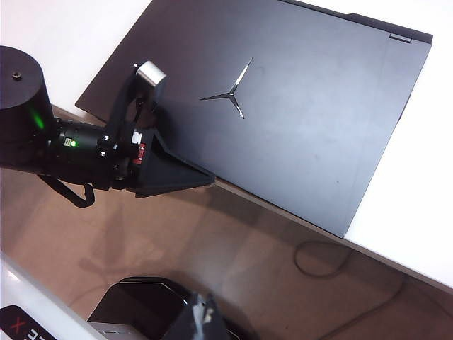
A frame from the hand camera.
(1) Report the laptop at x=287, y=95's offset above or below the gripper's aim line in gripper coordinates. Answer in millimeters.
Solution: down by 41
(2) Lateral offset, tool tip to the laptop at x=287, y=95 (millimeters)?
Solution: right by 68
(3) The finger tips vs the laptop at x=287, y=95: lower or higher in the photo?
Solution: lower
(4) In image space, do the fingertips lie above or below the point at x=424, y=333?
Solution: above
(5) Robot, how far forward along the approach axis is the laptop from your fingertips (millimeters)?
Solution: 303
